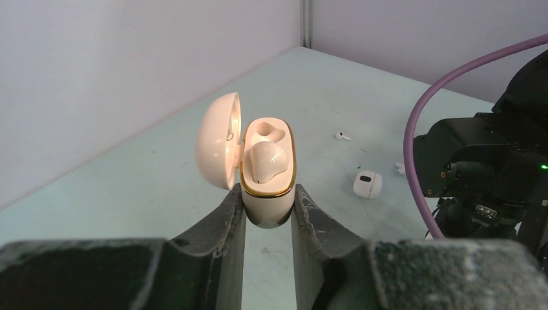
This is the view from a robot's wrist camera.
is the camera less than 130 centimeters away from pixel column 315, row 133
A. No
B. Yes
B
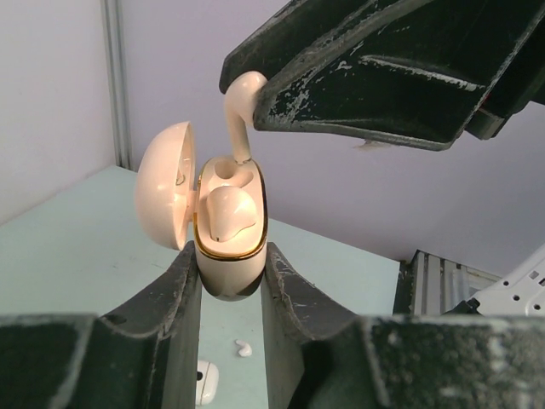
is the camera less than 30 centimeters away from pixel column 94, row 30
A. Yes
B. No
B
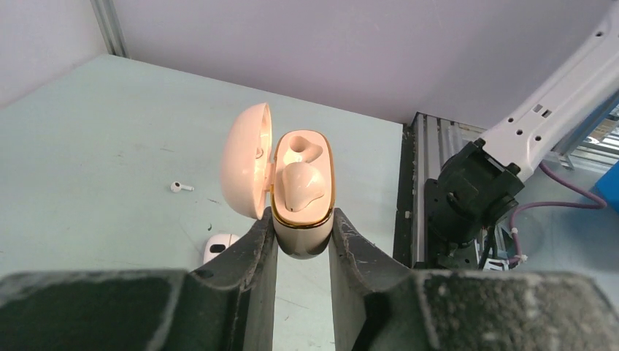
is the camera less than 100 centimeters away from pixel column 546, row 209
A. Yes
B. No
A
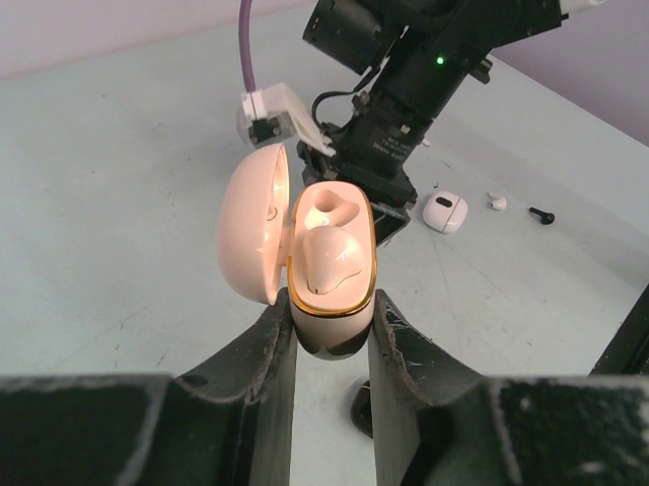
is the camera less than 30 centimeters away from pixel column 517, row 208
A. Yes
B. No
B
